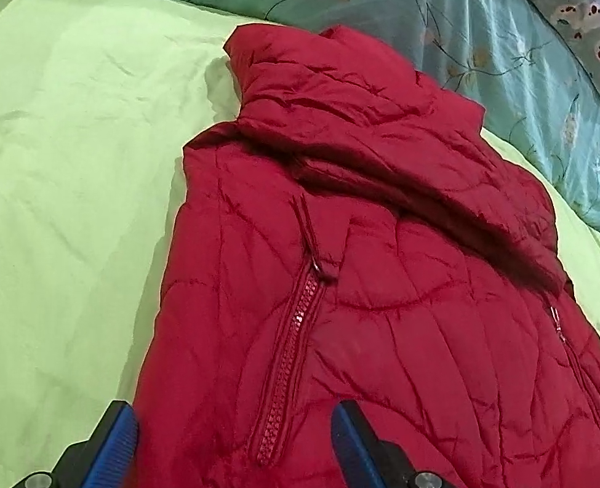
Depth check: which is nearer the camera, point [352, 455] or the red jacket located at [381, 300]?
point [352, 455]

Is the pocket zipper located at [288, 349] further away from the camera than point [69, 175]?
nope

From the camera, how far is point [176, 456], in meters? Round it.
0.10 m

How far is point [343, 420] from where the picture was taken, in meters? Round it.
0.10 m

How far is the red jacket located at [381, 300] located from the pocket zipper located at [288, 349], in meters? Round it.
0.08 m

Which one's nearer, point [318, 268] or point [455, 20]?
point [318, 268]

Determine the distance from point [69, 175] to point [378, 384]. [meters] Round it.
0.23 m

